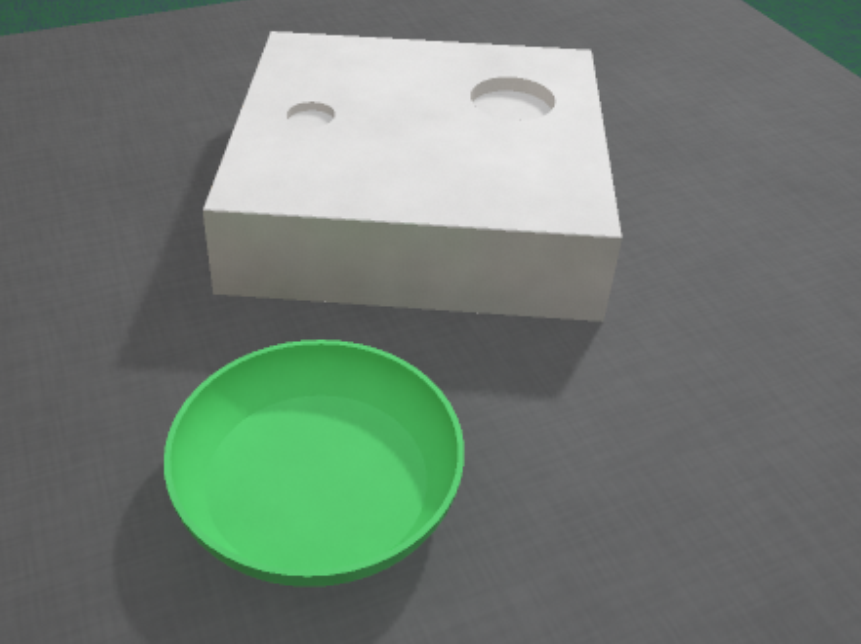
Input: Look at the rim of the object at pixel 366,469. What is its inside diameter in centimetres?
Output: 9.8
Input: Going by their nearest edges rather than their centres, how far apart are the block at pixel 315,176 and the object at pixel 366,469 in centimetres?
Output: 4.5
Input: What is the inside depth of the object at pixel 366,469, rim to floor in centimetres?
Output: 1.8
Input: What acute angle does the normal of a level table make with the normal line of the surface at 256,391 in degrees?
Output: 52
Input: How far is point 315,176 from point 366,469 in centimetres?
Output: 13.1
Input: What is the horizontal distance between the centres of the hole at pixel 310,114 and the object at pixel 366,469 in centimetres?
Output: 17.5
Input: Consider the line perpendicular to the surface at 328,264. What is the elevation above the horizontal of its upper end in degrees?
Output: 0
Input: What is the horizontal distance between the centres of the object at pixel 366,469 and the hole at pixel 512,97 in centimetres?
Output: 21.1
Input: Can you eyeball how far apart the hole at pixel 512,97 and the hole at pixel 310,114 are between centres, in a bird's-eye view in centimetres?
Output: 9.7
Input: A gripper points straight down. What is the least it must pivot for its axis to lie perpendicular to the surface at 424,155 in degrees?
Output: 0
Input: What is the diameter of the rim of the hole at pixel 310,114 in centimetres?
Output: 2.3
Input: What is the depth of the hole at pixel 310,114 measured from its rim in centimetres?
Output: 0.5
